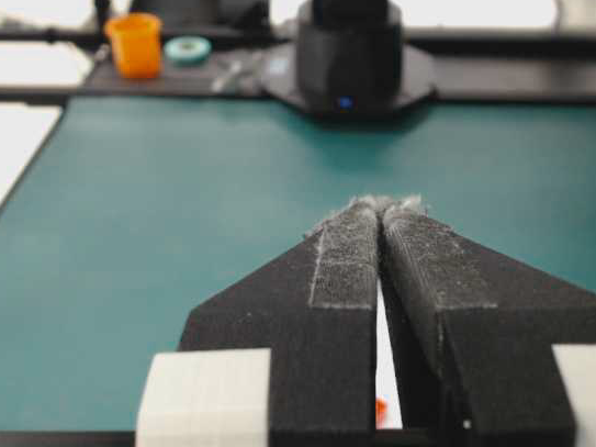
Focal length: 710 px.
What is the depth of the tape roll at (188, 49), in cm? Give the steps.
Physical span ≈ 5.9 cm
Edges: (164, 51), (211, 51)
Span in the image = 211 - 164 = 47 px
Depth = focal length · physical span / span in the image = 710 · 5.9 / 47 = 89.1 cm
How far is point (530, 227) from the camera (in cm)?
64.0
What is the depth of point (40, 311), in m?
0.530
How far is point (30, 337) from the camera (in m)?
0.507
